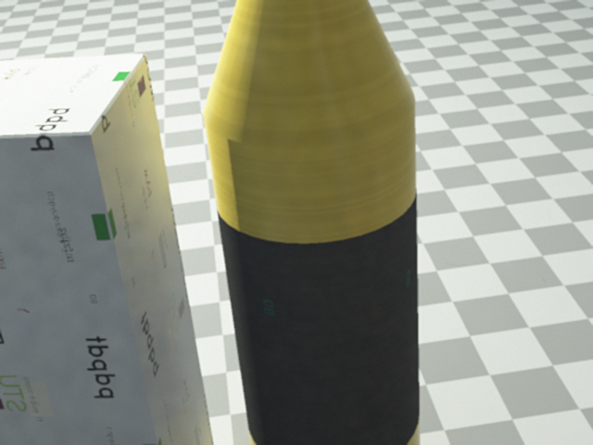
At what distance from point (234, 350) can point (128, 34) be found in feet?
2.103

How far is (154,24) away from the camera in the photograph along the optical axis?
1.063m

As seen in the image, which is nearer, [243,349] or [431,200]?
[243,349]

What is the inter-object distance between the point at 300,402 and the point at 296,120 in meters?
0.116

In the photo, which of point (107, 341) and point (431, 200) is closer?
point (107, 341)

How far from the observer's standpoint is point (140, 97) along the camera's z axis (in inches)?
11.71

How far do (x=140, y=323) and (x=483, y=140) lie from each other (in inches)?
18.56

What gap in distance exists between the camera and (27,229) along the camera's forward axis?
266 millimetres

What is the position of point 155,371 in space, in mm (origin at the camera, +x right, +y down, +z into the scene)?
(-50, 52, 307)

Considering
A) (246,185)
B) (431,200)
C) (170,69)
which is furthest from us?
(170,69)

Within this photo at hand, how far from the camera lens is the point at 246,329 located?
0.334 metres

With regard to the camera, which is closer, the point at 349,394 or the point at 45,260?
the point at 45,260

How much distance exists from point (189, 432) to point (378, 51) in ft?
0.564

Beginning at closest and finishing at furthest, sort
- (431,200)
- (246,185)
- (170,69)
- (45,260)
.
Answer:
(45,260)
(246,185)
(431,200)
(170,69)

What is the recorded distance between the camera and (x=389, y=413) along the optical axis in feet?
1.131

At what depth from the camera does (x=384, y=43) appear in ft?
0.962

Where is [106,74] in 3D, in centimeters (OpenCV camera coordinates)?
(-6.3, -4.9, 29.0)

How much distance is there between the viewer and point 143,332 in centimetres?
29.3

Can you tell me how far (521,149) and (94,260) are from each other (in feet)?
1.584

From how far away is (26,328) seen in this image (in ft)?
0.939

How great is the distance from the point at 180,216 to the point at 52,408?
338 mm

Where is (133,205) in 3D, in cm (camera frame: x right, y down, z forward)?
(-5.4, -0.6, 28.7)

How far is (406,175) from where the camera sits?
0.999 feet
